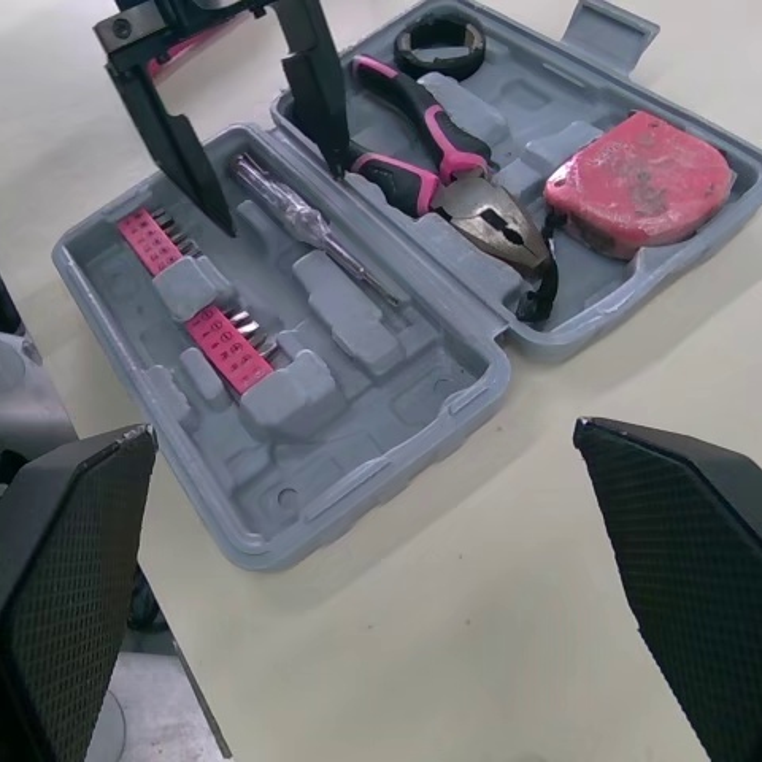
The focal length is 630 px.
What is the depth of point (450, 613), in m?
0.203
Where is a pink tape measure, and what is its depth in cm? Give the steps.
Location: (646, 167)
Edges: (584, 239), (696, 138)
Span in pixels = √((696 - 584)² + (239 - 138)²) = 151 px
Real span ≈ 5.7 cm
Distance from the camera = focal length × real span / span in pixels = 630 × 5.7 / 151 = 23.8 cm
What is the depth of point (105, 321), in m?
0.271
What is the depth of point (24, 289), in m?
0.324
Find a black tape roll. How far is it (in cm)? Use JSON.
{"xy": [440, 38], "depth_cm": 32.7}
